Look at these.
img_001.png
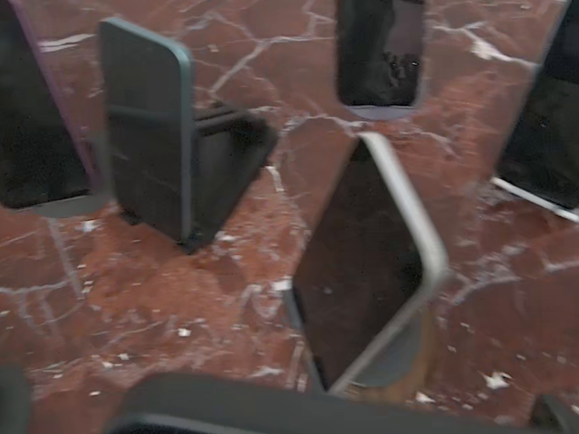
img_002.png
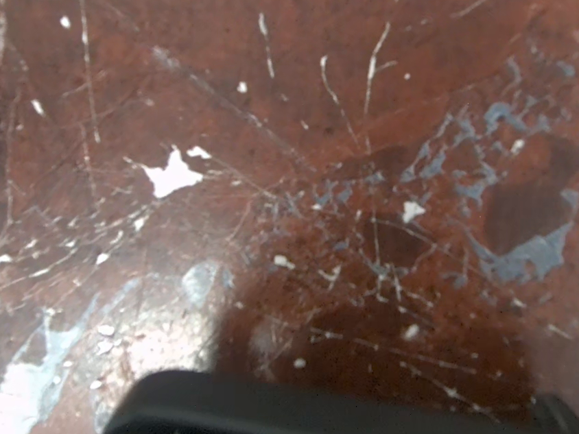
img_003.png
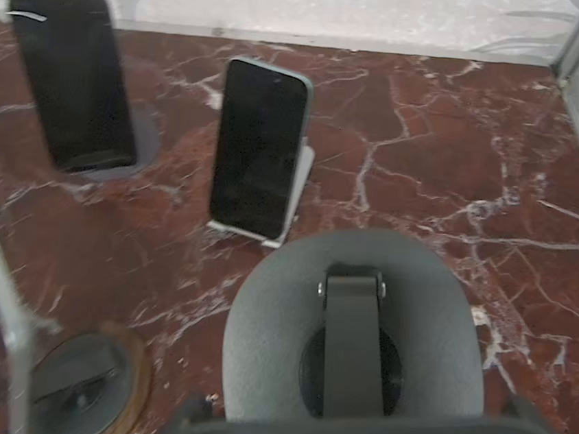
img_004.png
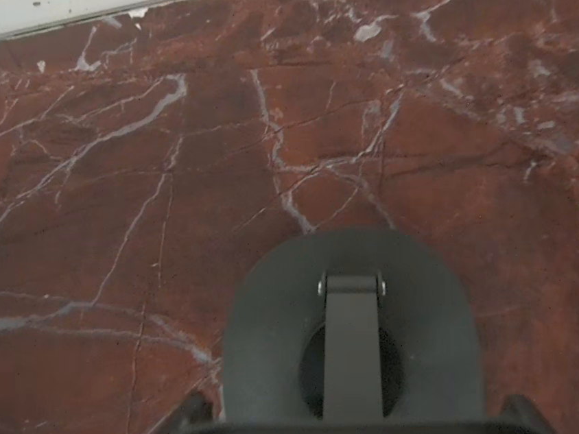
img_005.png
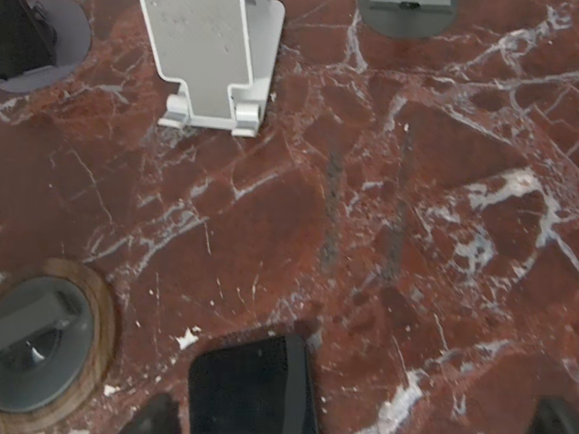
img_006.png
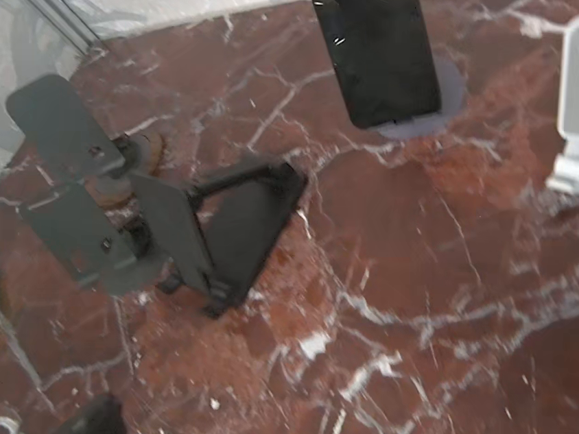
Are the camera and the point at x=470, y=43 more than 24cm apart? yes
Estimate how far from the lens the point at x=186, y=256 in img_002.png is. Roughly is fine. 11cm
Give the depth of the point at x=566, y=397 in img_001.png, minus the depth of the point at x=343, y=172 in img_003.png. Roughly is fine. -19cm
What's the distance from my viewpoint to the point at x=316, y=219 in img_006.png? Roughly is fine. 37cm
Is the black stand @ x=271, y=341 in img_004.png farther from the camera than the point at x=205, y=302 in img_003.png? no
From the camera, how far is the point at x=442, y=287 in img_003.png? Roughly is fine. 16cm
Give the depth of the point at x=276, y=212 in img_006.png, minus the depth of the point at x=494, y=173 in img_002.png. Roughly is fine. 30cm
